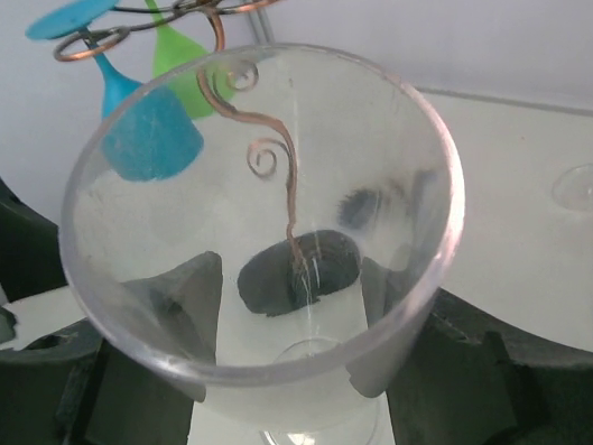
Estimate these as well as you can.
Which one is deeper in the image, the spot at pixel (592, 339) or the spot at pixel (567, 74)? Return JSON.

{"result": "spot at pixel (567, 74)"}

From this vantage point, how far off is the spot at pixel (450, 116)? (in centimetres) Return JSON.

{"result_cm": 67.0}

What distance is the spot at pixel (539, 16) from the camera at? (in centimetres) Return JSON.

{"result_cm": 56.6}

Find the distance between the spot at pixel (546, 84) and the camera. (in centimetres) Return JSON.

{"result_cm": 62.5}

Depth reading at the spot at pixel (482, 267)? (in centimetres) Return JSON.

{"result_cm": 47.0}

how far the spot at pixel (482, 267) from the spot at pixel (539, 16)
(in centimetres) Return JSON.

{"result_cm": 35.9}

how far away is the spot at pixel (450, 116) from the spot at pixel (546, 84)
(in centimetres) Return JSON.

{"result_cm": 13.9}

